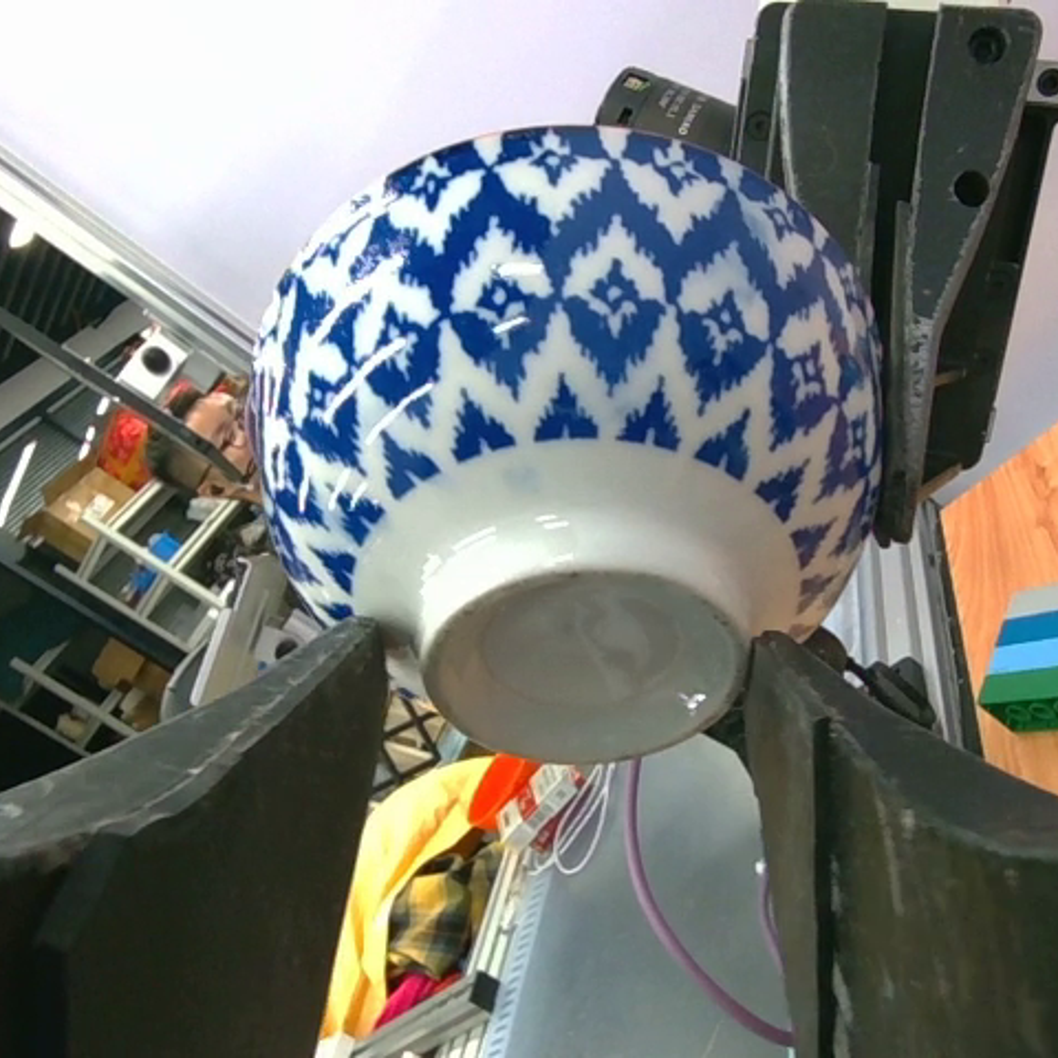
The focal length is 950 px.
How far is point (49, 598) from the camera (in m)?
4.215
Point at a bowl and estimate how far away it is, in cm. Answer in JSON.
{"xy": [560, 406], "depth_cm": 12.6}
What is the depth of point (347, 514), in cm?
13.9
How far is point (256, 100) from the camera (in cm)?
73.0
